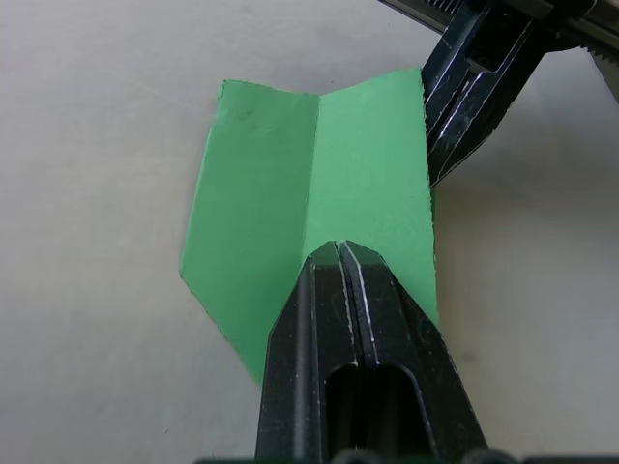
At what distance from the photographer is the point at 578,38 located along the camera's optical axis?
0.357 feet

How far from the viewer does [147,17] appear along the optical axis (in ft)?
0.52

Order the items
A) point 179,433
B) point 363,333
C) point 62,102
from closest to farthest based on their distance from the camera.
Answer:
point 363,333 → point 179,433 → point 62,102

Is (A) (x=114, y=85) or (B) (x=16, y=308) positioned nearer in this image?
(B) (x=16, y=308)

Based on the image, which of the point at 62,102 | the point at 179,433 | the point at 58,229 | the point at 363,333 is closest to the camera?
the point at 363,333

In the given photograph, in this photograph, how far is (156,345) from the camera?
9.3 cm

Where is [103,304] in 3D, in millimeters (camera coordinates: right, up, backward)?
(-53, -19, -96)

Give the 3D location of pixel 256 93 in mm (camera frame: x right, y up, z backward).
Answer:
(-19, 48, -133)

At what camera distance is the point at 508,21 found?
112mm

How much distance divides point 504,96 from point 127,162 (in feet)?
0.39

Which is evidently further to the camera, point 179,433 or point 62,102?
point 62,102

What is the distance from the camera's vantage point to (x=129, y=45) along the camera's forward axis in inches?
5.85

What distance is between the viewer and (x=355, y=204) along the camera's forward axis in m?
0.11

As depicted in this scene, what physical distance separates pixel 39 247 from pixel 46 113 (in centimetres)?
5.2

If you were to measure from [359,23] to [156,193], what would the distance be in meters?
0.13

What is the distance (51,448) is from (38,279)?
41mm

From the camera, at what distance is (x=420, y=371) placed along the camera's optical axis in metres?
0.06

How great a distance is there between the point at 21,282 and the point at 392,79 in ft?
0.40

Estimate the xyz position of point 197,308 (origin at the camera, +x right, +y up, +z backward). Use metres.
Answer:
(-0.030, -0.020, -0.100)

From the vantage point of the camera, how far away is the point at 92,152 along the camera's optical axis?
0.392 ft

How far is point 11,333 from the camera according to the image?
8.9cm

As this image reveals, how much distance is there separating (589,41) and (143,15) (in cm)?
16.4
